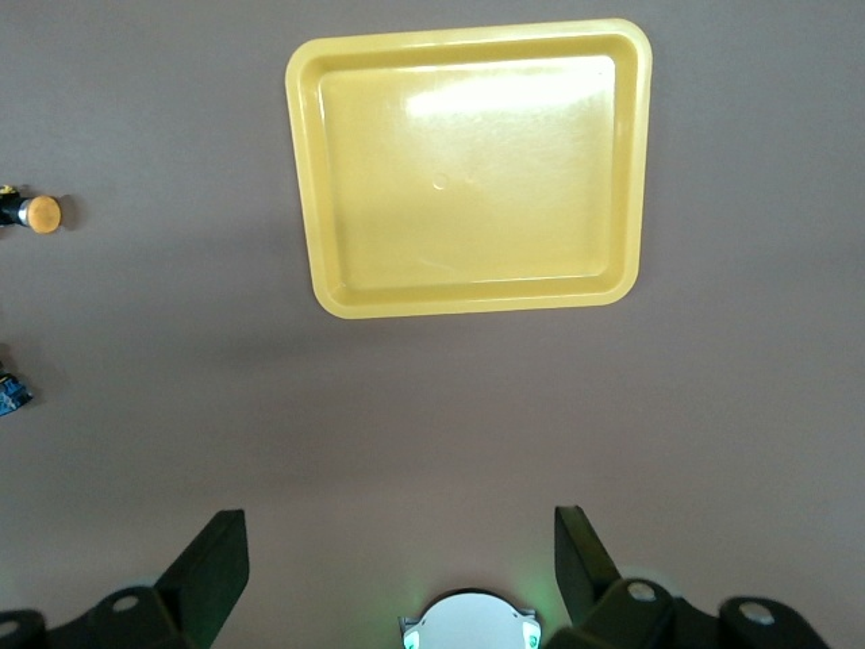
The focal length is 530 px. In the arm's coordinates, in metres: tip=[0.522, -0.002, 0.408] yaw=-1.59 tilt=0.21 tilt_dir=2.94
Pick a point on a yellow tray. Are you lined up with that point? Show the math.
Yellow tray: pixel (473, 158)
Going straight down, the gripper lands at: (435, 259)
Offset right in the image ~ 0.040 m
Offset up in the image ~ 0.102 m
Image right, in the arm's axes = (cos(yaw), sin(yaw)) = (cos(-1.59), sin(-1.59)) = (-0.019, -1.000)
Image up, in the arm's axes = (-sin(yaw), cos(yaw)) = (1.000, -0.019)
Move = offset right * image right + offset up * image up = 0.040 * (-0.019, -1.000) + 0.102 * (1.000, -0.019) = (0.101, -0.042) m
Goal = tip + move = (0.522, -0.002) + (0.101, -0.042) = (0.623, -0.044) m
Distance to move = sqrt(0.101**2 + (-0.042)**2) = 0.109 m
Lined up (within 0.02 m)? 0.109 >= 0.02, so no
